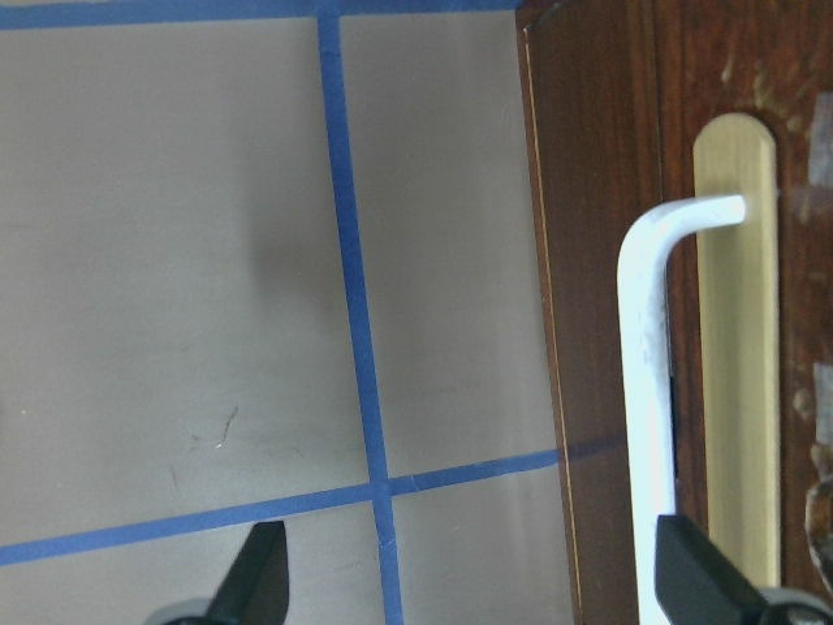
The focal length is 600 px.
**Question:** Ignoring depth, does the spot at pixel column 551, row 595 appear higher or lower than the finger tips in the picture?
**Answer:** lower

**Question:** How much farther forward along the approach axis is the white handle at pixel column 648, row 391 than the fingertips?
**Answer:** around 0.4 inches

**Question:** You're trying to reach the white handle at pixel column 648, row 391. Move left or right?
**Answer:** right

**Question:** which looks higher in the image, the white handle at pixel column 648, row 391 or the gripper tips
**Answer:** the white handle at pixel column 648, row 391

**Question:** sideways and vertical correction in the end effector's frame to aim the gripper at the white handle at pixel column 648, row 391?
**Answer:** right: 2.0 inches / up: 1.4 inches

